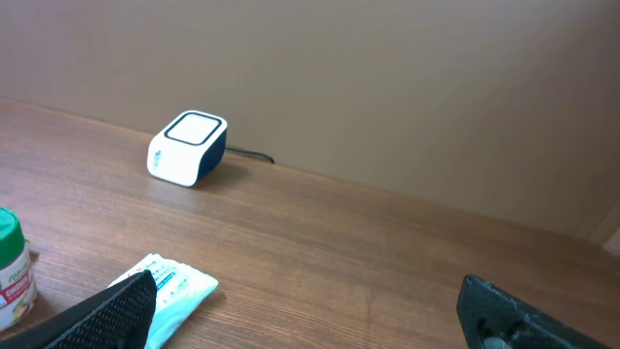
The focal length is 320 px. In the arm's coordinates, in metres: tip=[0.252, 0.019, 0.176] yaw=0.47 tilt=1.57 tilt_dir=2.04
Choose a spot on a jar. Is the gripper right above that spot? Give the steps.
Jar: at (17, 289)
Where the gripper would land: below the image
Gap right in the image ≈ -0.197 m
Gap up in the image ≈ 0.108 m
Image right, in the arm's axes = (cos(yaw), sin(yaw)) = (cos(0.47), sin(0.47)) = (0.892, 0.453)
Image up, in the arm's axes = (-sin(yaw), cos(yaw)) = (-0.453, 0.892)
Move = gap right × image right + gap up × image up = -0.197 × (0.892, 0.453) + 0.108 × (-0.453, 0.892) = (-0.225, 0.007) m
New position = tip + move = (0.252, 0.019) + (-0.225, 0.007) = (0.027, 0.026) m
Distance to move = √((-0.225)² + 0.007²) = 0.225 m
Lined up (within 0.02 m)? 0.225 ≥ 0.02, so no
